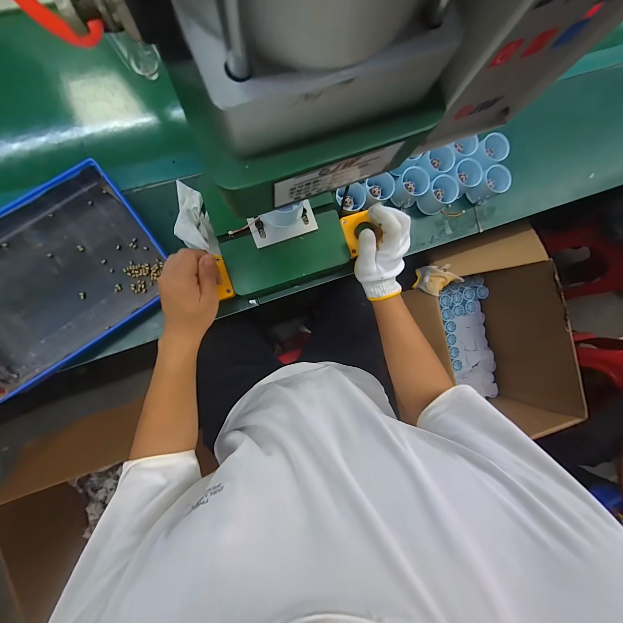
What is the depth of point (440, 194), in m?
0.473
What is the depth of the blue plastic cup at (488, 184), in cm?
50.9
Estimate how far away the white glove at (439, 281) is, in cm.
84.6
